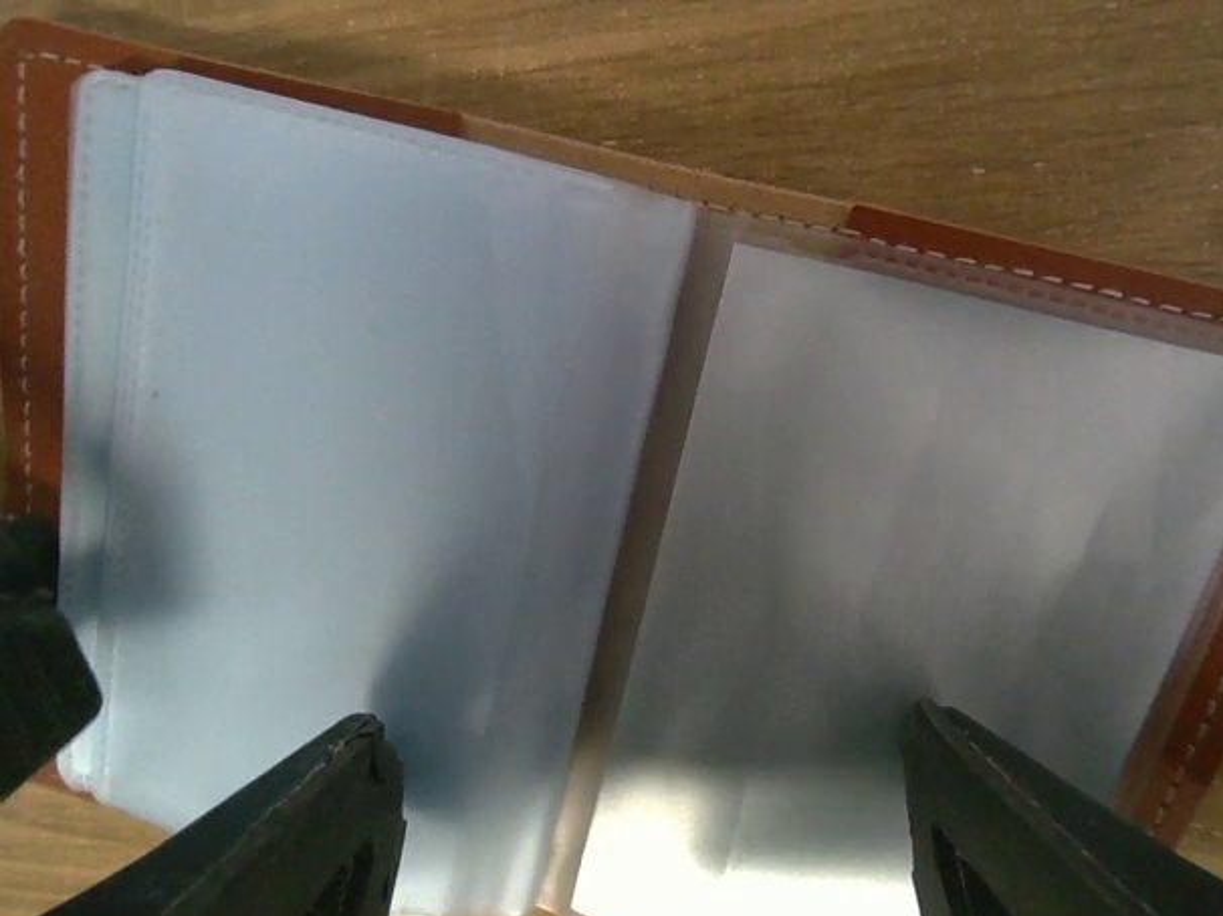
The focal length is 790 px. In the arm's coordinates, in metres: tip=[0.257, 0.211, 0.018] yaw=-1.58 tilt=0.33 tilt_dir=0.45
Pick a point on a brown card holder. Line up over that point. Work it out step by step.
Brown card holder: at (1217, 670)
Spot straight below the gripper: (659, 738)
Gap right in the image ≈ 0.066 m
Gap up in the image ≈ 0.011 m
Image right, in the arm's axes = (cos(yaw), sin(yaw)) = (cos(-1.58), sin(-1.58)) = (-0.009, -1.000)
Image up, in the arm's axes = (-sin(yaw), cos(yaw)) = (1.000, -0.009)
Move = gap right × image right + gap up × image up = 0.066 × (-0.009, -1.000) + 0.011 × (1.000, -0.009) = (0.010, -0.066) m
Target = tip + move = (0.257, 0.211) + (0.010, -0.066) = (0.267, 0.145) m
Length of the move = √(0.010² + (-0.066)²) = 0.067 m
Already lined up (within 0.02 m)? 0.067 ≥ 0.02, so no
